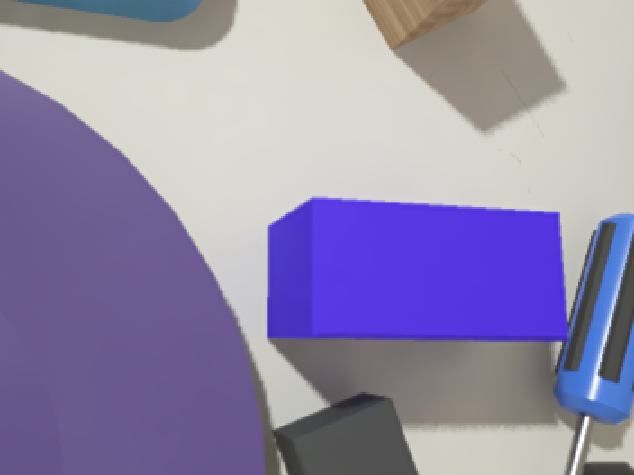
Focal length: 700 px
Compared with the block at pixel (415, 272), is the screwdriver at pixel (606, 348) closer to the camera? (yes/no)

no

Say which is more distant from the camera: the surface at (499, 9) or the surface at (215, 200).

The more distant is the surface at (499, 9).

distance from camera to the surface at (382, 466)?

Its depth is about 18.6 cm.

distance from camera to the surface at (433, 60)?

About 23.5 cm from the camera.

